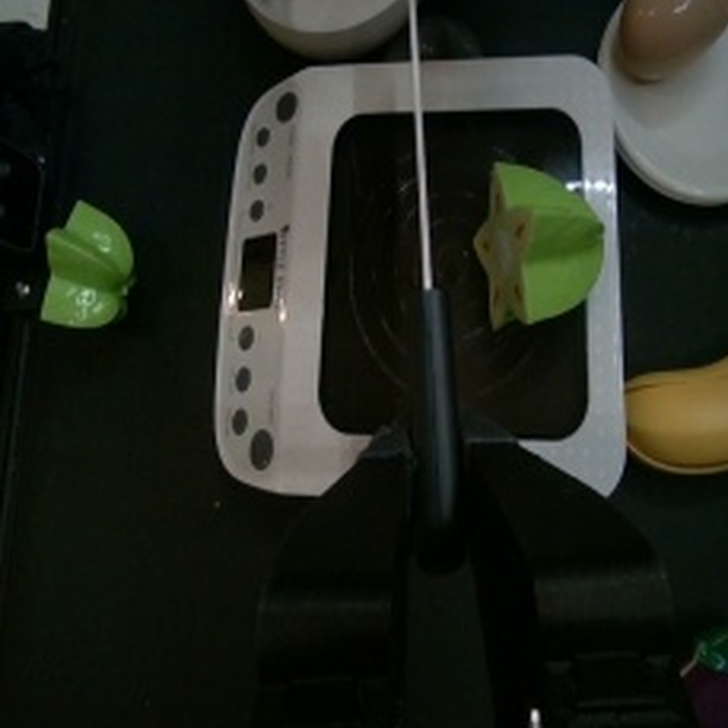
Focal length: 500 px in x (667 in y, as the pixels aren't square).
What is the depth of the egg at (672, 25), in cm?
21.6
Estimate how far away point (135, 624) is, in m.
0.232
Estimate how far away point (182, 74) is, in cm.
28.5
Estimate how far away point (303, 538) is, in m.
0.083
